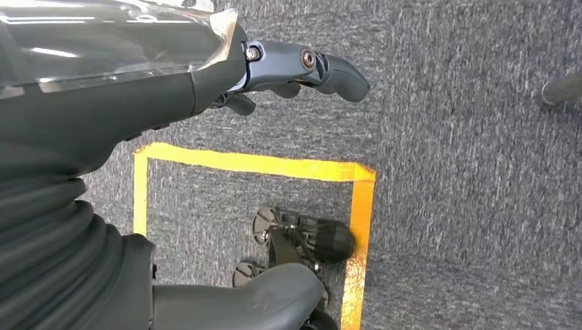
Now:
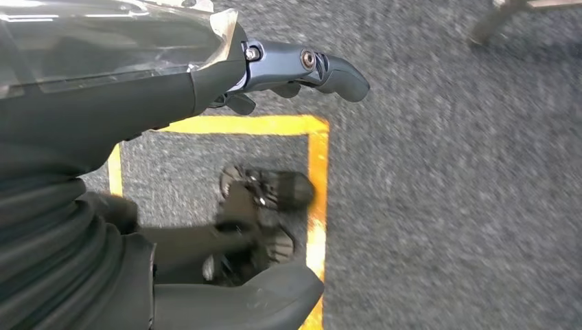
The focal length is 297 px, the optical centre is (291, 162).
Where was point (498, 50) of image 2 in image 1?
[571, 110]
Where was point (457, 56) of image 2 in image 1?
[523, 114]
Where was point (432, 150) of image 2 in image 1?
[489, 211]
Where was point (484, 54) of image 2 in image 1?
[555, 114]
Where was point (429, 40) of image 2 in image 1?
[493, 95]
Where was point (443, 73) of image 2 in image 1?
[506, 130]
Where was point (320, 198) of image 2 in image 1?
[361, 251]
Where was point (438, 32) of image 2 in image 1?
[503, 87]
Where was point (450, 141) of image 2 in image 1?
[510, 203]
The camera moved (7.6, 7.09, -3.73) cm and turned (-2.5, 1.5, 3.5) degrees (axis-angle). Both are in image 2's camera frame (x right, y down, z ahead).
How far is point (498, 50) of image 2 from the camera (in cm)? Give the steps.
Same point in image 1: (571, 110)
Lens distortion: small
With the camera's turn undone = (571, 110) rotated by (2.5, -1.5, -3.5) degrees = (555, 81)
Shift in x = 555 - 498 = 57 px
Pixels from centre = 555 - 291 = 264 px
Depth = (focal length × move right - pixels from centre × move ahead) / shift = (297 × 7.6 - 264 × (-3.73)) / 57 = (2257.2 - (-984.72)) / 57 = 3241.92 / 57 = 56.9 cm
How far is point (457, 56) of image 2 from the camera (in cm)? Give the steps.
Same point in image 1: (523, 114)
Lens distortion: small
With the camera's turn undone = (523, 114) rotated by (2.5, -1.5, -3.5) degrees = (509, 88)
Shift in x = 509 - 457 = 52 px
Pixels from centre = 509 - 291 = 218 px
Depth = (focal length × move right - pixels from centre × move ahead) / shift = (297 × 7.6 - 218 × (-3.73)) / 52 = (2257.2 - (-813.14)) / 52 = 3070.34 / 52 = 59.0 cm
